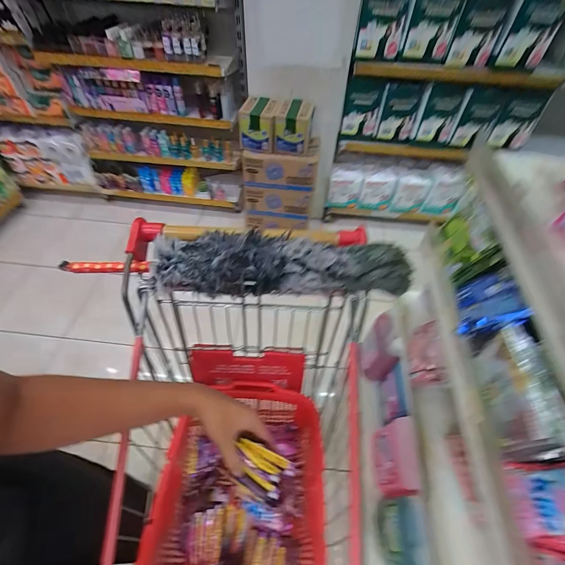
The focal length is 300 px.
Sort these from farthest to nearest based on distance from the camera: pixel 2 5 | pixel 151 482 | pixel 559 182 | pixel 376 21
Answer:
1. pixel 2 5
2. pixel 376 21
3. pixel 151 482
4. pixel 559 182

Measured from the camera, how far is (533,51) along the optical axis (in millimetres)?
1283

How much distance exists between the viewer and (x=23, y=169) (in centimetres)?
217.3

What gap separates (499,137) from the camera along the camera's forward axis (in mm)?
1590

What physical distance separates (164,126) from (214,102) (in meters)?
0.378

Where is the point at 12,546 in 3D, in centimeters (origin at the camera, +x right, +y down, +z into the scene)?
(-34.7, 34.1, 38.6)

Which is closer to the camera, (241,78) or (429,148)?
(429,148)

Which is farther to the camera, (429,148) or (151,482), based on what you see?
(429,148)

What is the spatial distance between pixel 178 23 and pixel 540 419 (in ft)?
6.935

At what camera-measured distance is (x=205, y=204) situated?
2.065m

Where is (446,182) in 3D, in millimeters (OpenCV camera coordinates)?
(985, -602, 1806)

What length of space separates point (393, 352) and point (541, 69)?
147.0 centimetres

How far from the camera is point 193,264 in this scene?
18.83 inches

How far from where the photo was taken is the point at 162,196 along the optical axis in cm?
209.4

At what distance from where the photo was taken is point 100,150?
1.998 meters

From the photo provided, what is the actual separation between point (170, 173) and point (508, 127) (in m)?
1.979

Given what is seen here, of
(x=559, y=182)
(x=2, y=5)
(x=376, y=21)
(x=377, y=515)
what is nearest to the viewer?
(x=559, y=182)

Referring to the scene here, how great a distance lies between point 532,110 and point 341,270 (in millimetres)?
1726

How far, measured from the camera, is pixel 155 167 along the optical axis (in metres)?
1.998

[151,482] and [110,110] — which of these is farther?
[110,110]

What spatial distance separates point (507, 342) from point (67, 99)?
252.1 centimetres

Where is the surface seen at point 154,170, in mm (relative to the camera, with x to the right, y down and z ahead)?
(-859, -751, 2009)

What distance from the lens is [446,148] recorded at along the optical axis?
1648mm
